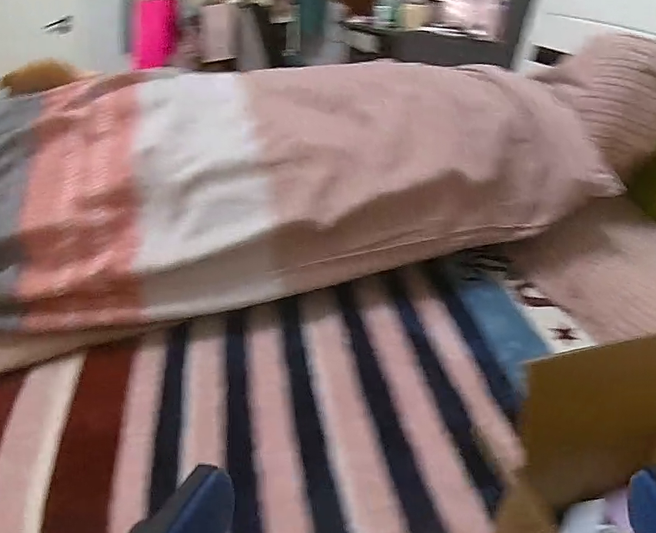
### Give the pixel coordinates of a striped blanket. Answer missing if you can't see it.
column 311, row 503

